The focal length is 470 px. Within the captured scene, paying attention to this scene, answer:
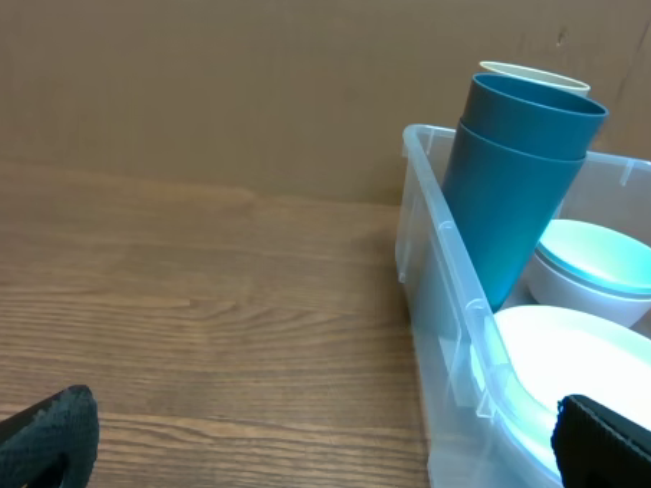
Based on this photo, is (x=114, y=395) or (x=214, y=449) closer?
(x=214, y=449)

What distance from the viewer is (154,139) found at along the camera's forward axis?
0.579 m

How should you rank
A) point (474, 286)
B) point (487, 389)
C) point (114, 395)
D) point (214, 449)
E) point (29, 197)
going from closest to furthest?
point (487, 389) < point (474, 286) < point (214, 449) < point (114, 395) < point (29, 197)

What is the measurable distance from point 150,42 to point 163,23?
2.6 cm

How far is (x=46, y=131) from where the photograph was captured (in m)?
0.570

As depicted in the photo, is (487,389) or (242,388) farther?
(242,388)

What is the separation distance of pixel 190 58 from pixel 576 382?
1.643 ft

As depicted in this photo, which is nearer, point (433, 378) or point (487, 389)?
point (487, 389)

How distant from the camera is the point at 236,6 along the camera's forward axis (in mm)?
508

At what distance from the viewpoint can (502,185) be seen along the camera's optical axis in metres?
0.309

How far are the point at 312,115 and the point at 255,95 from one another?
2.84 inches

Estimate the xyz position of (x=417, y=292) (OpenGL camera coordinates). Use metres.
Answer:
(0.075, -0.039, -0.378)

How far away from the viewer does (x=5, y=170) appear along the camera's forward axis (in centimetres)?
55.9

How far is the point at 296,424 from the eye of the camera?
29.6 cm

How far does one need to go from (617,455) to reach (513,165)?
25.2 centimetres

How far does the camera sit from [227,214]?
1.764ft

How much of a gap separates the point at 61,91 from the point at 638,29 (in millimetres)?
678

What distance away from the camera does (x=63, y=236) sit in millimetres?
451

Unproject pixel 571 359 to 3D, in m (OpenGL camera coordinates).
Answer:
(0.187, -0.088, -0.351)

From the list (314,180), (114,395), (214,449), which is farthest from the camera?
(314,180)

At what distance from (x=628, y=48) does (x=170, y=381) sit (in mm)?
611

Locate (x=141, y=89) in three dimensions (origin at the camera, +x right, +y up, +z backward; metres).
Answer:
(-0.216, 0.182, -0.549)

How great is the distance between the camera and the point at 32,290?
1.225 feet
